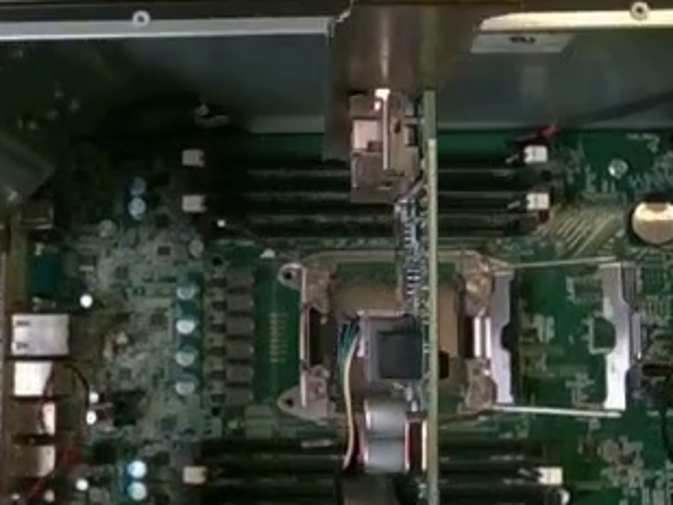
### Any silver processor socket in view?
yes

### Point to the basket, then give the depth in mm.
I'd need a view that shows the basket, and this one doesn't.

